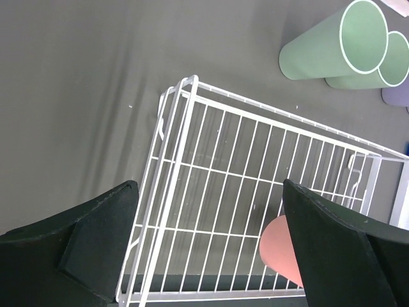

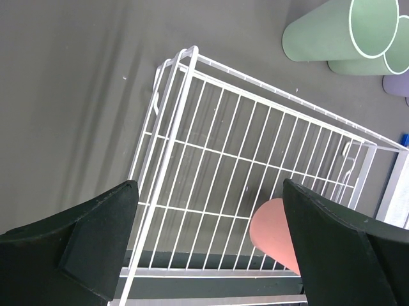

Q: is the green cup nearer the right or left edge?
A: right
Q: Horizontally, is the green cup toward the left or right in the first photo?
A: right
